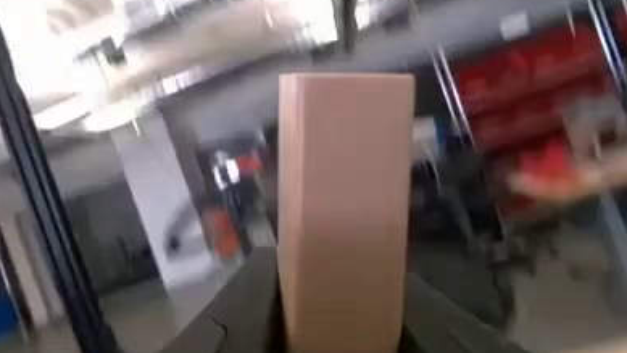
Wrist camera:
Operator: camera distance: the salmon-pink bar at column 345, row 234 less than the spot at pixel column 502, row 62?
Robot: Yes
Operator: If I'm looking through this camera, how far away is the spot at pixel column 487, row 197 in cm?
Robot: The spot at pixel column 487, row 197 sits about 409cm away.
Operator: What's the camera's distance to the spot at pixel column 213, row 223 in cm?
Robot: Approximately 421cm.
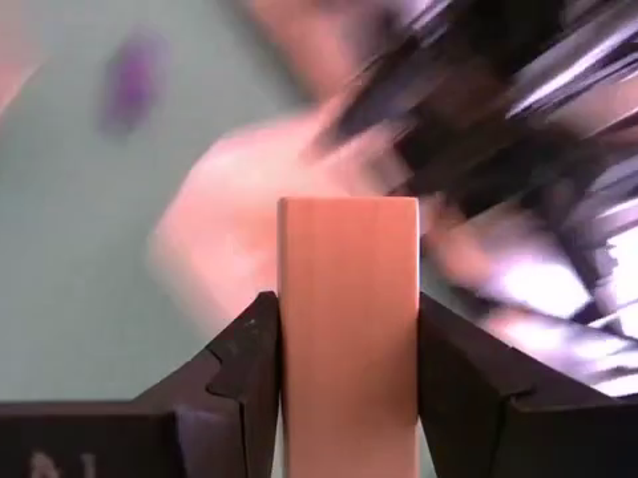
Operator: camera distance: the salmon-pink block at column 347, row 325 less than the spot at pixel column 122, row 270?
Robot: Yes
Operator: If I'm looking through this camera, how far away is the spot at pixel column 153, row 128 in cm?
Robot: The spot at pixel column 153, row 128 sits about 33cm away.
Operator: What's the camera's distance to the spot at pixel column 137, row 205 in cm?
Robot: Approximately 29cm.
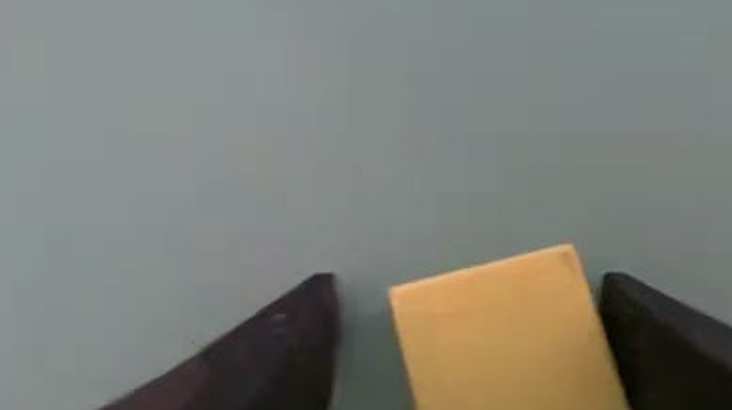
Operator: camera distance: the spot at pixel column 243, row 242 less than the spot at pixel column 714, row 339?
Robot: No
Operator: If I'm looking through this camera, how far away is the yellow block at column 505, row 359 in cm?
Robot: The yellow block at column 505, row 359 sits about 8cm away.
Operator: What's the camera's distance to the spot at pixel column 661, row 329 in cm?
Robot: Approximately 8cm.
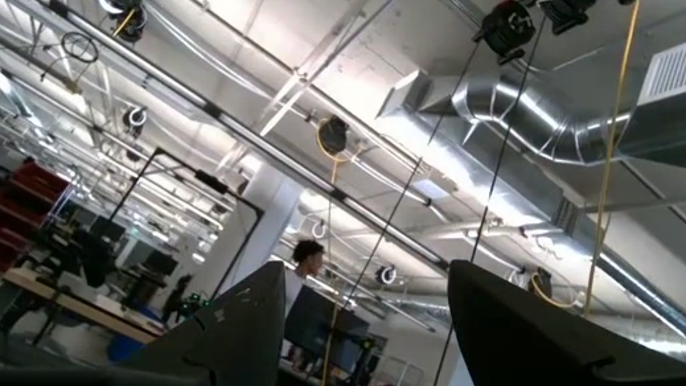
Operator: camera distance: the spot at pixel column 13, row 218 less than the spot at pixel column 235, row 231?
Robot: No
Operator: If I'm looking through this camera, how far away is the spot at pixel column 512, row 191 in cm?
Robot: The spot at pixel column 512, row 191 sits about 238cm away.
Operator: What's the camera's distance to the spot at pixel column 666, row 221 in cm?
Robot: Approximately 265cm.
